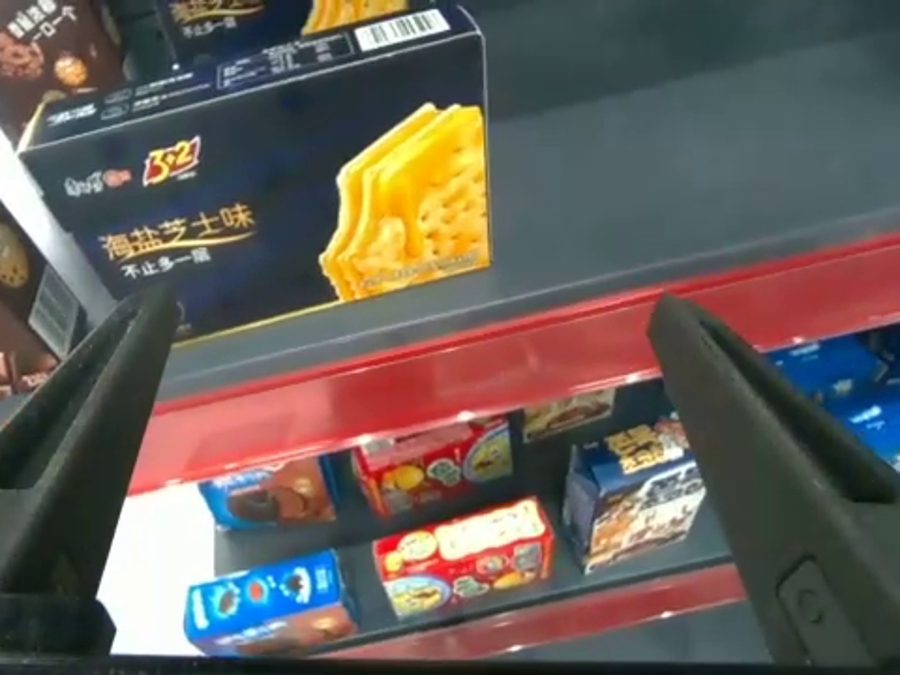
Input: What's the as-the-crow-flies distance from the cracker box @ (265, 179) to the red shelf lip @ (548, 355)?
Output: 13.1 cm
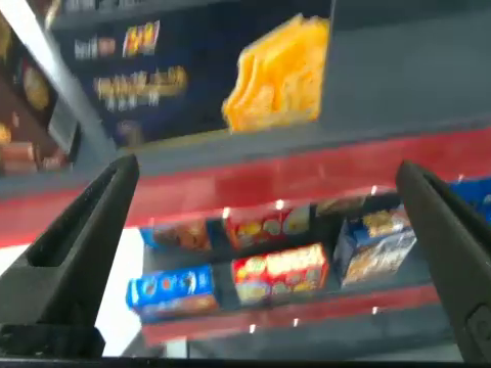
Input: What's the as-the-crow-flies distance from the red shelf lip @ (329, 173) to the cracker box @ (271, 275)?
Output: 28.5 cm
